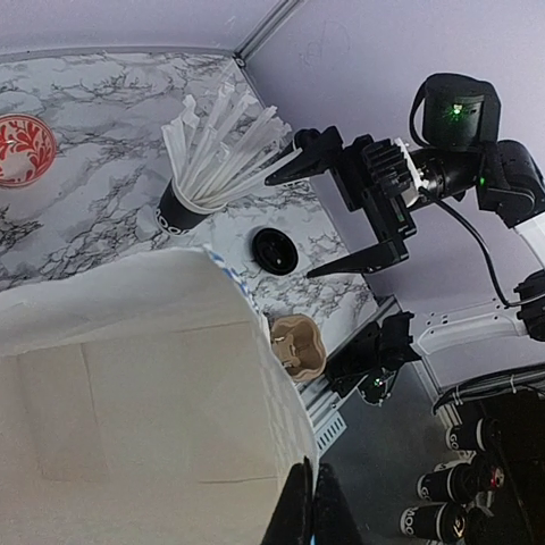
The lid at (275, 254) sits 678 mm from the camera.
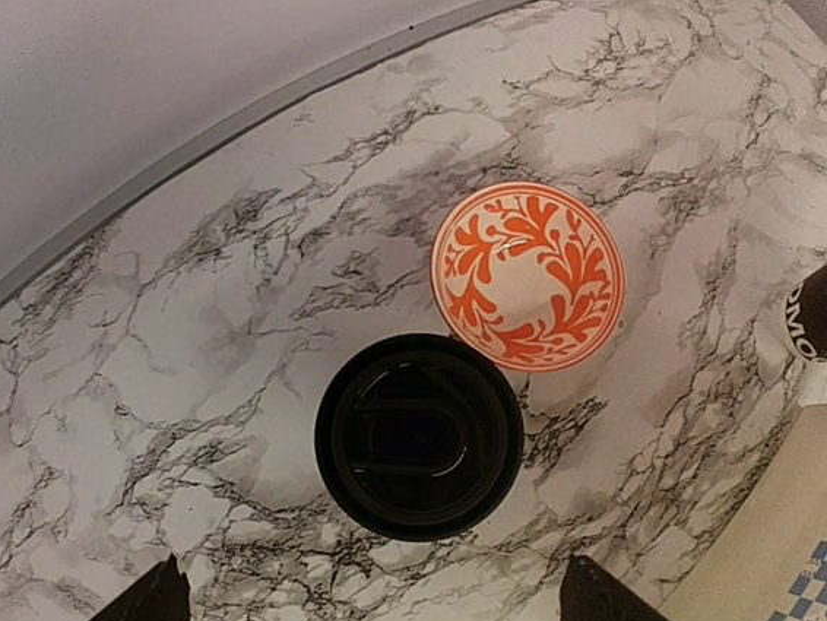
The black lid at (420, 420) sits 195 mm from the camera.
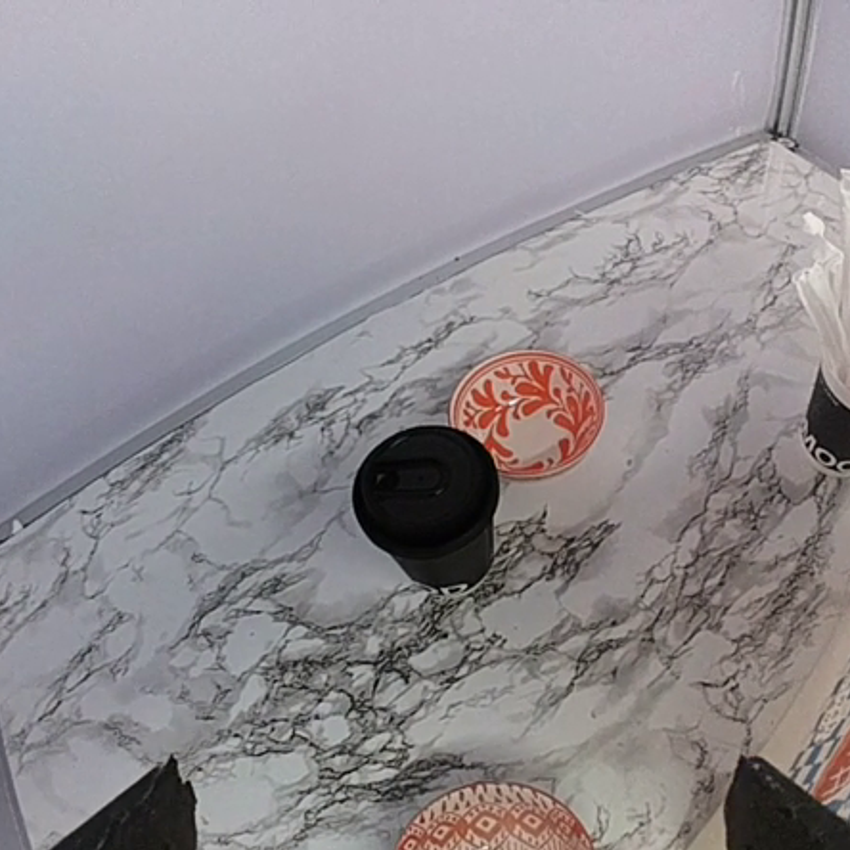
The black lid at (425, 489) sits 377 mm from the camera.
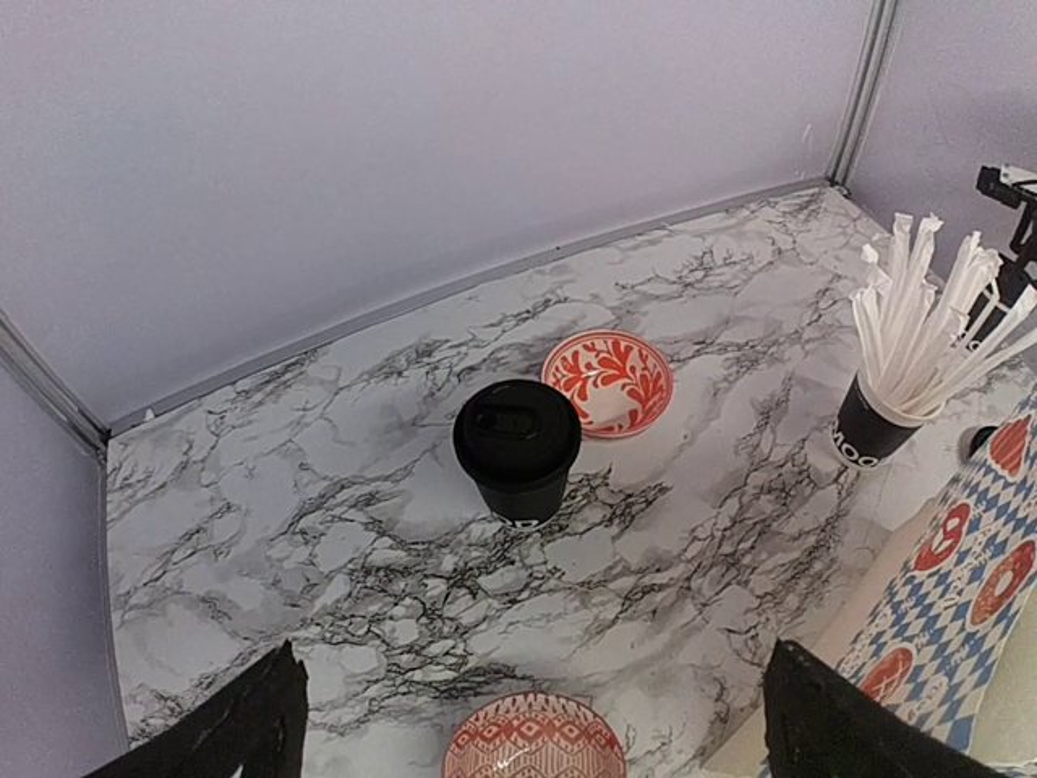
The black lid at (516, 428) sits 371 mm from the camera.
